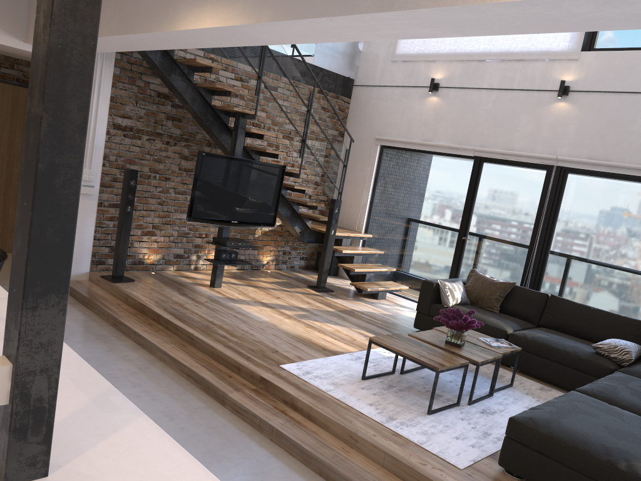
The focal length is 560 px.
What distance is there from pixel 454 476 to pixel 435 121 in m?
5.23

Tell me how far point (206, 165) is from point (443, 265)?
3.38 meters

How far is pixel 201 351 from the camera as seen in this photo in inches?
182

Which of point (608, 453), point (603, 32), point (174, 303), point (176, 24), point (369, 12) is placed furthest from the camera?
point (603, 32)

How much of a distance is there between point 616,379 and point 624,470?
162cm

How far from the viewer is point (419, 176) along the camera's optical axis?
7.59 m

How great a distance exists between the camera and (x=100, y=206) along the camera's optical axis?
6071mm

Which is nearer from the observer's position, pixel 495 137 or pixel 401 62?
pixel 495 137

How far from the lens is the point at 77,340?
4655mm

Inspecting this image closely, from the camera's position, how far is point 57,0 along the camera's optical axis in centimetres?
114

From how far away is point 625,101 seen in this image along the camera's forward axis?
576cm

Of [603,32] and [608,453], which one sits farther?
[603,32]

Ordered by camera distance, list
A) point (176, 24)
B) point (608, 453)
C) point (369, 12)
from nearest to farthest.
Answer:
point (369, 12) < point (608, 453) < point (176, 24)

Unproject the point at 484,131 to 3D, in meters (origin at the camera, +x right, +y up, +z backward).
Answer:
(2.02, 1.45, -6.86)

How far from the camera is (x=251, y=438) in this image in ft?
11.7

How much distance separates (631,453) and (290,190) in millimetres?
5026

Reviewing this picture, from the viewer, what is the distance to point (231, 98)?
22.7 ft

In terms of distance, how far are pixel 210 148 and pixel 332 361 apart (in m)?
3.45

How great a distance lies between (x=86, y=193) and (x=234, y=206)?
156 cm

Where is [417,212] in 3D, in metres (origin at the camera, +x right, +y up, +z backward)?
(1.33, 0.51, -7.61)

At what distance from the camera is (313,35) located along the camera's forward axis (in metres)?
2.87

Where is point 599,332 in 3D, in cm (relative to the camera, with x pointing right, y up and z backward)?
(270, -81, -538)

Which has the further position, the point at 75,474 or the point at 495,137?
the point at 495,137
